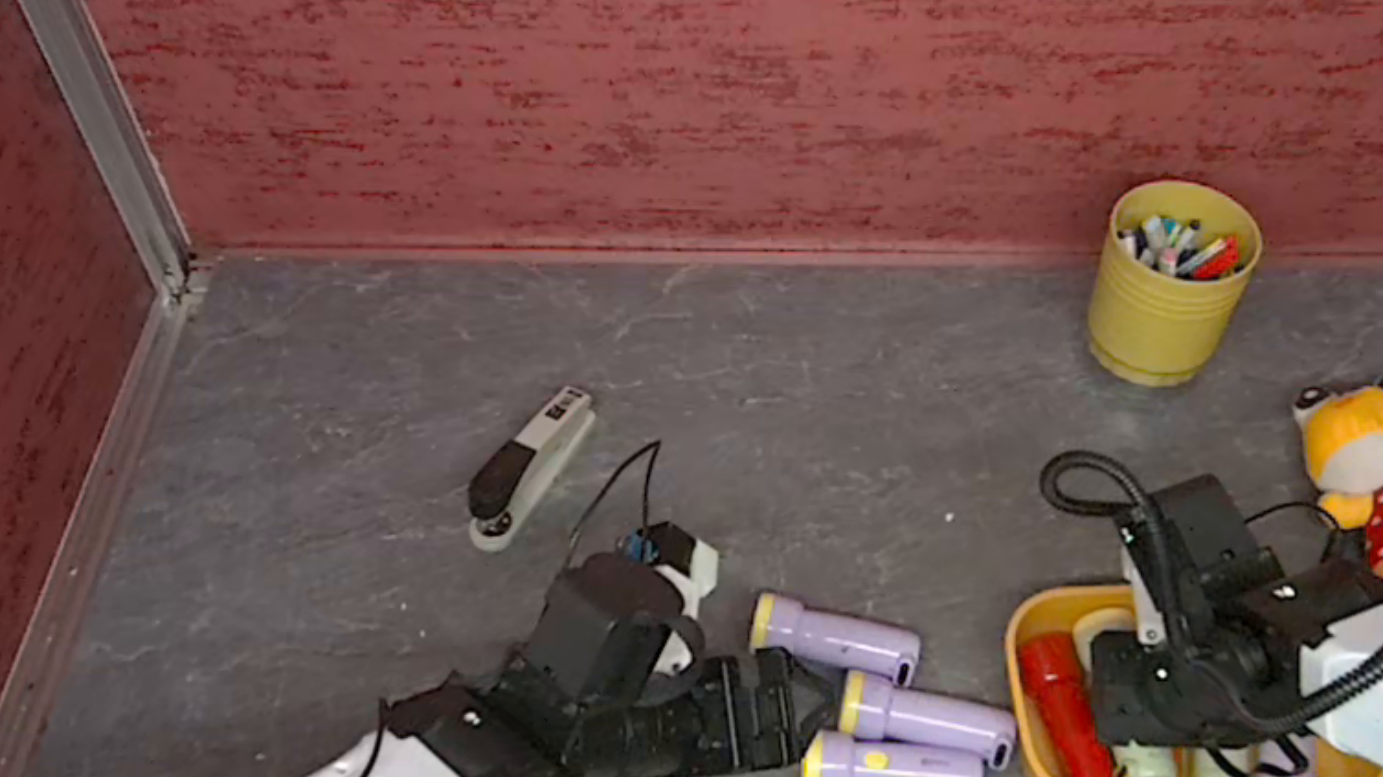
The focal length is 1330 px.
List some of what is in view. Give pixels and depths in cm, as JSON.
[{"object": "grey white stapler", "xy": [557, 432], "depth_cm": 105.9}, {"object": "yellow-green pen cup", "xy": [1172, 269], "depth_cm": 105.1}]
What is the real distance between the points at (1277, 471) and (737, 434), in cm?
44.6
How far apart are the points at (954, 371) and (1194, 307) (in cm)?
20.8
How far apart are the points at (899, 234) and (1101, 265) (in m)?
0.227
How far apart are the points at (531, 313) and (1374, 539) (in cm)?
71.9
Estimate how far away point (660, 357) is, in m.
1.164
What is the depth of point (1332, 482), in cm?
104.2
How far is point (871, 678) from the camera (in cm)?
93.5
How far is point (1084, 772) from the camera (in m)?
0.897
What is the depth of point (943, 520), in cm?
105.6
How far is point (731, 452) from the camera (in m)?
1.102
